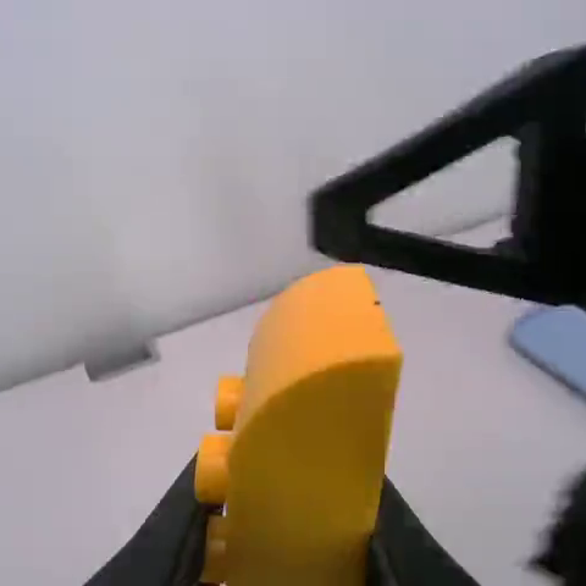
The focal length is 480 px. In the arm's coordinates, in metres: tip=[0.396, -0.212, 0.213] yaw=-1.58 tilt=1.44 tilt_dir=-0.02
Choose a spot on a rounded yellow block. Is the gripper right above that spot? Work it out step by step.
Rounded yellow block: at (211, 473)
Where the gripper would land: (280, 470)
Offset right in the image ~ -0.010 m
Offset up in the image ~ -0.020 m
Image right, in the arm's axes = (cos(yaw), sin(yaw)) = (cos(-1.58), sin(-1.58)) = (-0.009, -1.000)
Image up, in the arm's axes = (-sin(yaw), cos(yaw)) = (1.000, -0.009)
Move = offset right * image right + offset up * image up = -0.010 * (-0.009, -1.000) + (-0.020) * (1.000, -0.009) = (-0.020, 0.010) m
Target = tip + move = (0.396, -0.212) + (-0.020, 0.010) = (0.376, -0.202) m
Distance to move = sqrt((-0.020)**2 + 0.010**2) = 0.022 m
Lined up (within 0.02 m)? 0.022 >= 0.02, so no
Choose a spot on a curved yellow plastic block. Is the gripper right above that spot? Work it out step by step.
Curved yellow plastic block: at (307, 457)
Where the gripper would land: (280, 470)
Offset right in the image ~ 0.002 m
Offset up in the image ~ -0.023 m, ignoring height (the point only appears above the landing spot because of the viewpoint)
Image right, in the arm's axes = (cos(yaw), sin(yaw)) = (cos(-1.58), sin(-1.58)) = (-0.009, -1.000)
Image up, in the arm's axes = (-sin(yaw), cos(yaw)) = (1.000, -0.009)
Move = offset right * image right + offset up * image up = 0.002 * (-0.009, -1.000) + (-0.023) * (1.000, -0.009) = (-0.023, -0.002) m
Target = tip + move = (0.396, -0.212) + (-0.023, -0.002) = (0.373, -0.214) m
Distance to move = sqrt((-0.023)**2 + (-0.002)**2) = 0.023 m
Lined up (within 0.02 m)? 0.023 >= 0.02, so no
